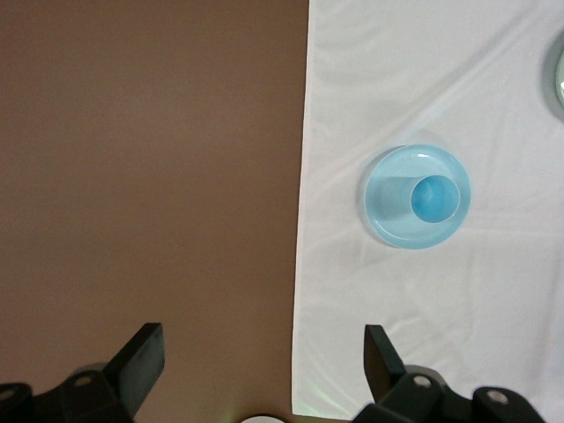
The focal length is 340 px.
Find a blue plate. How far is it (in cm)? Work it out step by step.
Location: (418, 160)
Edge pixels: (365, 196), (470, 196)
Apparent size = 470 - 365 = 105 px
Real size: about 18.4 cm
Distance = focal length * real size / apparent size = 340 * 18.4 / 105 = 59.6 cm
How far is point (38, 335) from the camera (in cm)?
68.0
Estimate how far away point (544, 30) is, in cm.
55.2
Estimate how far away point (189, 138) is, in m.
0.60
